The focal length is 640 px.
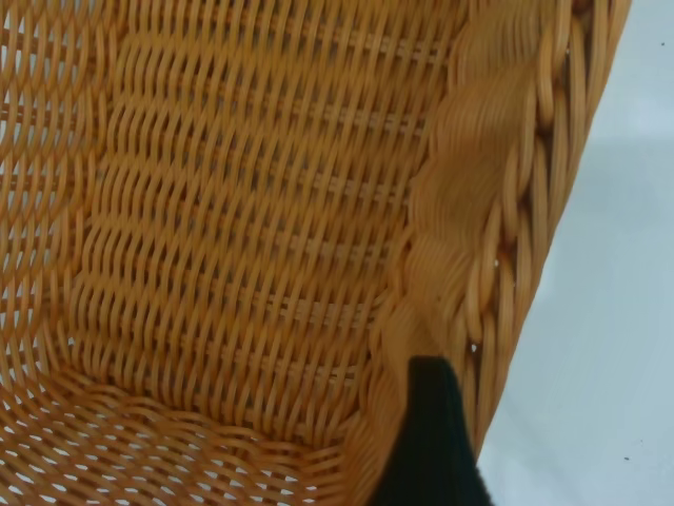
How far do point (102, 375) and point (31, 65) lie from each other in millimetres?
113

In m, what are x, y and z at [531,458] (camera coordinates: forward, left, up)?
(0.232, -0.067, -0.070)

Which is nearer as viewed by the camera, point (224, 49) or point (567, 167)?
point (567, 167)

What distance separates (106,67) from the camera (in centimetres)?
23.2

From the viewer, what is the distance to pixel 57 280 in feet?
0.800

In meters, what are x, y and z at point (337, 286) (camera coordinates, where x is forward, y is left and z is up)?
(0.226, 0.002, -0.009)

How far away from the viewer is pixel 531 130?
0.135 m

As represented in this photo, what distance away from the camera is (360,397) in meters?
0.226

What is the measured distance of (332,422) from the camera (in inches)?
9.13

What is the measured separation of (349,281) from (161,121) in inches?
3.44

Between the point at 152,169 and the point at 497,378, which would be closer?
the point at 497,378

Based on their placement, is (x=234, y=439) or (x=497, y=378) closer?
(x=497, y=378)

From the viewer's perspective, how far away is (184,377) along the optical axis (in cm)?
24.3

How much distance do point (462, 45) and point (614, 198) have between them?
0.225 ft

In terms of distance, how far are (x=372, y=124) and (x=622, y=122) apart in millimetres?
78

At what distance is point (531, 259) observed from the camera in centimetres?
13.8

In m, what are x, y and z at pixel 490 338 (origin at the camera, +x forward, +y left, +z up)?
(0.140, -0.032, -0.017)

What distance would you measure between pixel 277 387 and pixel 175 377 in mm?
40

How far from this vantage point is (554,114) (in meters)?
0.134

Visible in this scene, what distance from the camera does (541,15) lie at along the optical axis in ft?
0.464
